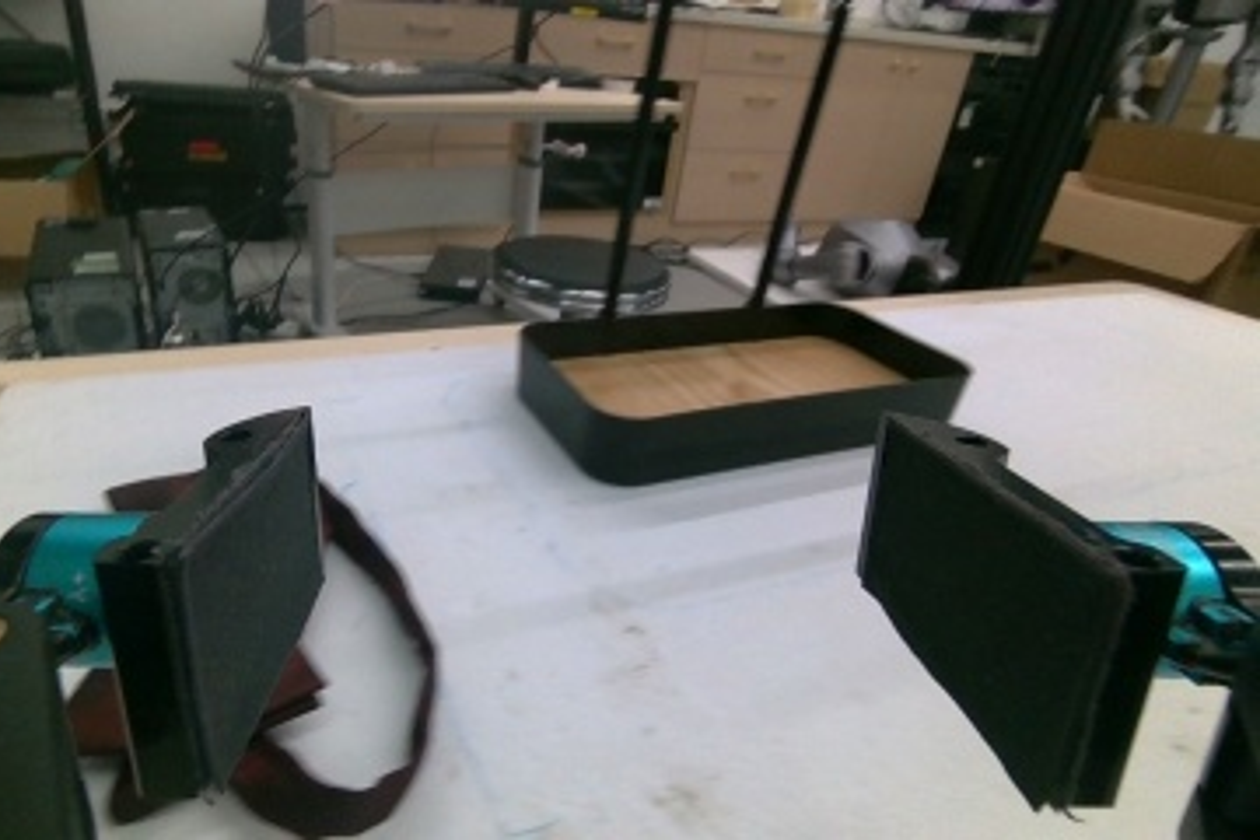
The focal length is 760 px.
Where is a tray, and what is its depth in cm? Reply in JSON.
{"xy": [684, 393], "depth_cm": 35.5}
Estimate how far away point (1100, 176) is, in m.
1.977
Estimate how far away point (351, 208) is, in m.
1.837
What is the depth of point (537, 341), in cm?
35.9
